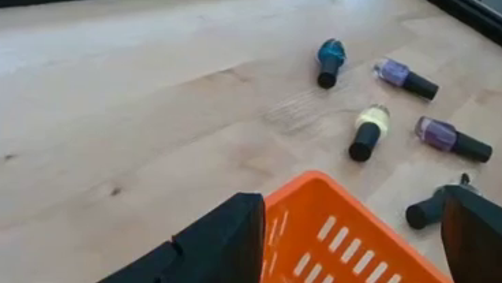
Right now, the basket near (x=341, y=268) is 10 cm from the gripper tips.
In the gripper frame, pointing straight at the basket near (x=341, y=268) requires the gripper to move down.
